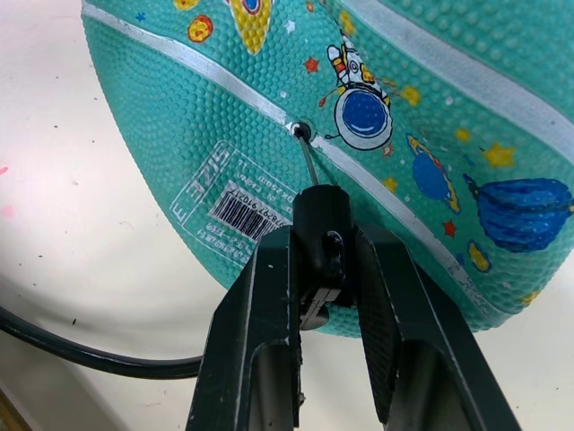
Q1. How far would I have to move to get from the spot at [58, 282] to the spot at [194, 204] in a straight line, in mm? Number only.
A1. 107

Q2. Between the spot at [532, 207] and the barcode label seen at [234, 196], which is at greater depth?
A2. barcode label seen at [234, 196]

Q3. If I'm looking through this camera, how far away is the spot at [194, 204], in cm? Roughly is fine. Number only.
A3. 12

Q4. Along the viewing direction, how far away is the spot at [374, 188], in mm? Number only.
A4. 112

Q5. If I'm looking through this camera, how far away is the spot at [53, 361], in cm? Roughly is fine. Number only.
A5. 17

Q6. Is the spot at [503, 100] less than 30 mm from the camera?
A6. nope

